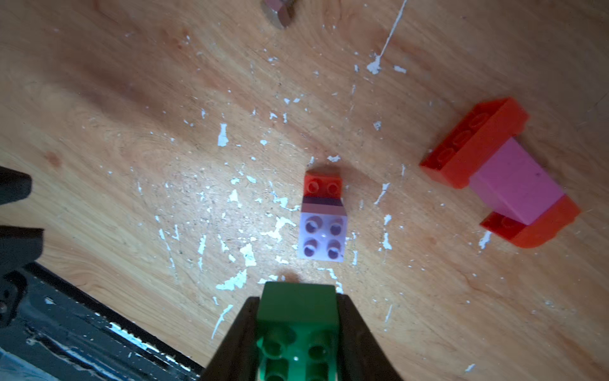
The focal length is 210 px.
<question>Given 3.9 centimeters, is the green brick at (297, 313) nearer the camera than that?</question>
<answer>No</answer>
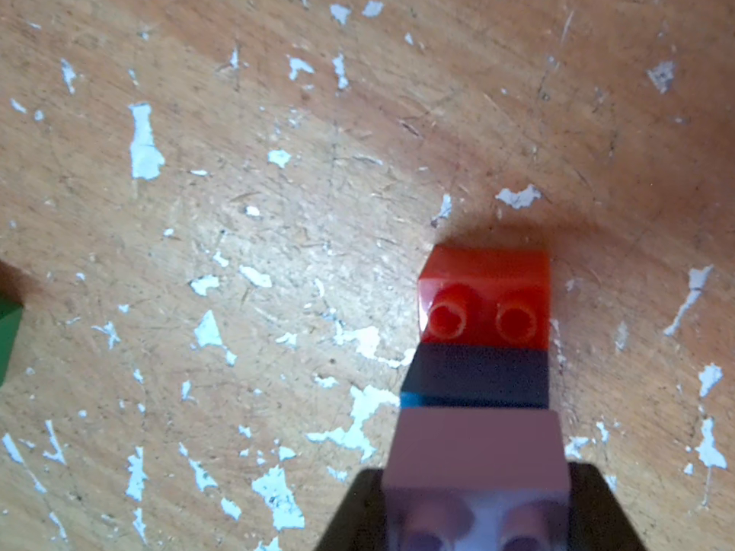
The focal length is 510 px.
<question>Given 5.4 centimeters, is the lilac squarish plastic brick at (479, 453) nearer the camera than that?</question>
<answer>No</answer>
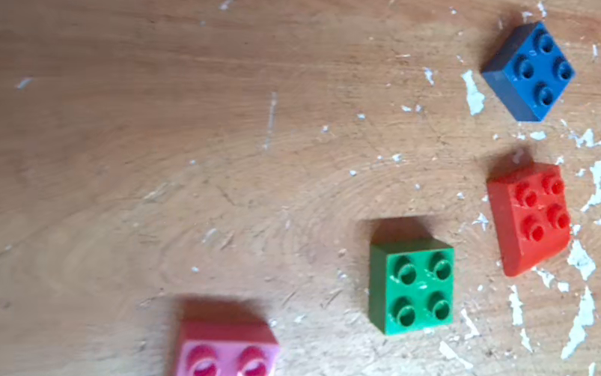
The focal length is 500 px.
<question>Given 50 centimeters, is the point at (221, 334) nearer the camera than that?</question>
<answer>Yes</answer>
